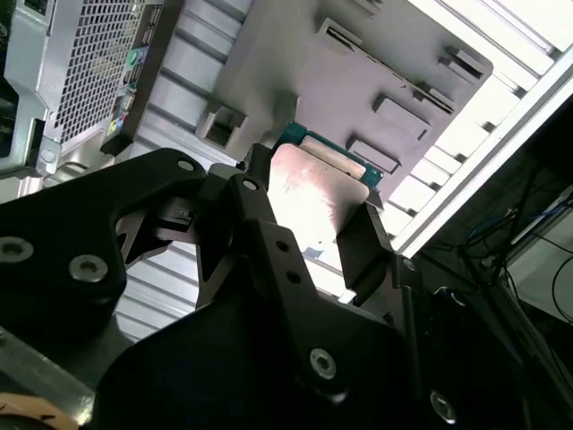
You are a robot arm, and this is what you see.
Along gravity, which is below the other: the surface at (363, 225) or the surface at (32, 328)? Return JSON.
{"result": "surface at (363, 225)"}
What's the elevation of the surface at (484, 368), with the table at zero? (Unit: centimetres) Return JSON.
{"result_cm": 29.6}
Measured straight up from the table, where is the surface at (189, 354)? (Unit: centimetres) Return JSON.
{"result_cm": 31.2}
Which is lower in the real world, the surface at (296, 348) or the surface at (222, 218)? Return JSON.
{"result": "surface at (222, 218)"}
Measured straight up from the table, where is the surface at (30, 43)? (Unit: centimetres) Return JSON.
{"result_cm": 16.1}
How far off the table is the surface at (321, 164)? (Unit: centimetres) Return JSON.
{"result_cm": 22.1}
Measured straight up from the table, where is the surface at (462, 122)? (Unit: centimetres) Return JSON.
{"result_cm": 0.0}
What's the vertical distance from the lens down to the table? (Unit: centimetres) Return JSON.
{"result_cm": 35.1}
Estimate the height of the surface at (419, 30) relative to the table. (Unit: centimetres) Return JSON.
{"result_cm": 0.0}
